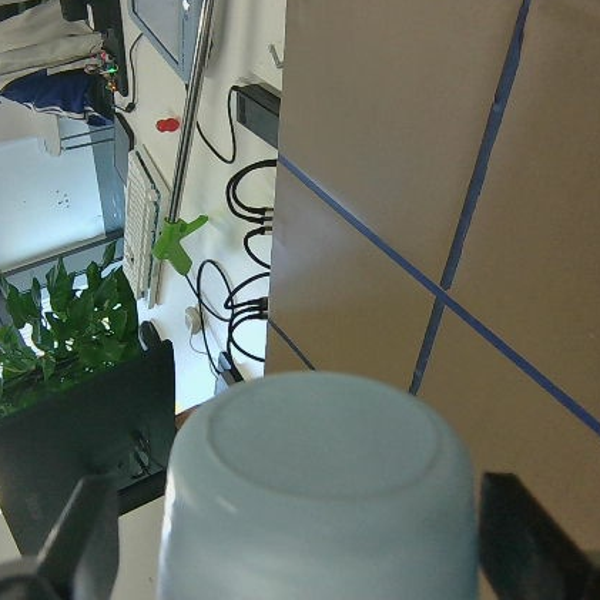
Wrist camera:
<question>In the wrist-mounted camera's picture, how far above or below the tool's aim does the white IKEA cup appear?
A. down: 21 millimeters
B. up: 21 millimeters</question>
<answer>B</answer>
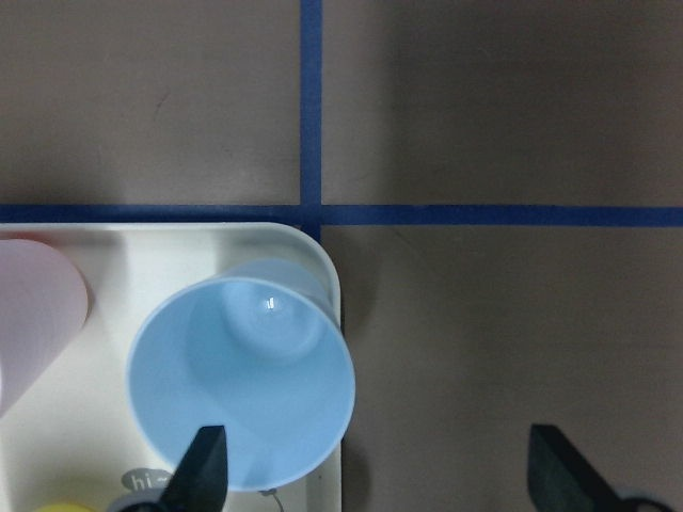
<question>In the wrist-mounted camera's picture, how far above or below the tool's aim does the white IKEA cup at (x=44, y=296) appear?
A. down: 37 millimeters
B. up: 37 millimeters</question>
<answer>B</answer>
